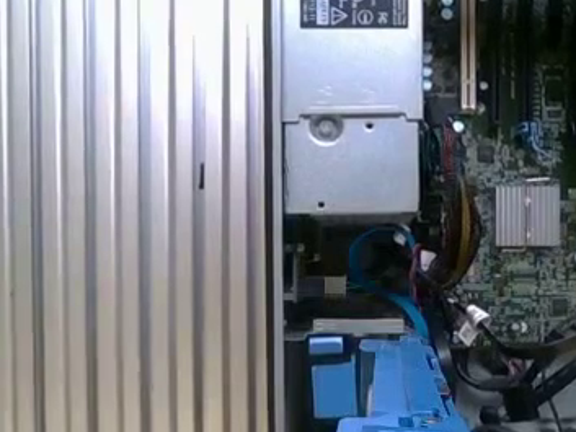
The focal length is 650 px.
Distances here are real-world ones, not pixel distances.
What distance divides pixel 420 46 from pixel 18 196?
321mm

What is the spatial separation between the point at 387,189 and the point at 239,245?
0.195 meters

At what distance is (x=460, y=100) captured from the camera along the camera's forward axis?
0.433m

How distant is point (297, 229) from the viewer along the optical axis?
12.83 inches

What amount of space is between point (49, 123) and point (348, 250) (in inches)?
9.85

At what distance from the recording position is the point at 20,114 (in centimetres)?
49.3

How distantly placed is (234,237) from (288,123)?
18.3 centimetres

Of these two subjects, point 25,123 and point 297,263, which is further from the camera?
point 25,123

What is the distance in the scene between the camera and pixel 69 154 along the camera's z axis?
1.600 feet

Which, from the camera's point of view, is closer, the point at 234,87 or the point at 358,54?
the point at 358,54

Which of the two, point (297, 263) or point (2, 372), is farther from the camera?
point (2, 372)

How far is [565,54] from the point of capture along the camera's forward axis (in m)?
0.433

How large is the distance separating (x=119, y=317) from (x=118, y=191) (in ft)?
0.297

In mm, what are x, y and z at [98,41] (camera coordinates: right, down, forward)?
(-134, -124, 493)

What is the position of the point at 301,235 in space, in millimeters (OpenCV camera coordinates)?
(7, 10, 329)

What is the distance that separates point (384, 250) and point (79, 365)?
0.244m

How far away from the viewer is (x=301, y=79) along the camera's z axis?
305 mm

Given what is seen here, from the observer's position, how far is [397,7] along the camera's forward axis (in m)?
0.303

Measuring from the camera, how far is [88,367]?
47.3cm

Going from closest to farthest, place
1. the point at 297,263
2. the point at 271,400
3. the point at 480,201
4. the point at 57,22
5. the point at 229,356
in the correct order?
the point at 271,400, the point at 297,263, the point at 480,201, the point at 229,356, the point at 57,22

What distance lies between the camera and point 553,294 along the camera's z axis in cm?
42.4

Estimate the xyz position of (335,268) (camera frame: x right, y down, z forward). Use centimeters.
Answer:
(2.8, 3.1, 37.3)

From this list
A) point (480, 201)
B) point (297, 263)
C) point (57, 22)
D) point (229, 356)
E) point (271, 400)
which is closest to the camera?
point (271, 400)
